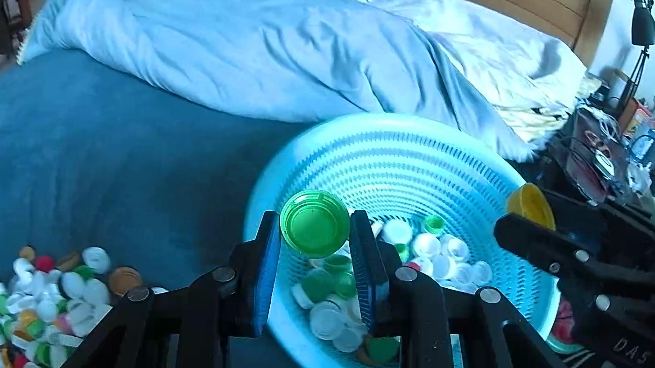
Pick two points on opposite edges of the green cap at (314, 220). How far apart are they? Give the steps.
True size ~ 3.0 cm
Endpoints: (314, 190), (314, 259)
Size in pixels = 259 - 190 = 69 px
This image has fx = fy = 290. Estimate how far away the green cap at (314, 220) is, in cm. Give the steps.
Distance = focal length * true size / size in pixels = 290 * 3.0 / 69 = 12.6 cm
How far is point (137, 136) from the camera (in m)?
0.47
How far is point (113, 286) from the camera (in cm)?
24.4
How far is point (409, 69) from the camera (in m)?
0.56
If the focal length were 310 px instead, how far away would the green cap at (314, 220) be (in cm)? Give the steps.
Distance = focal length * true size / size in pixels = 310 * 3.0 / 69 = 13.5 cm
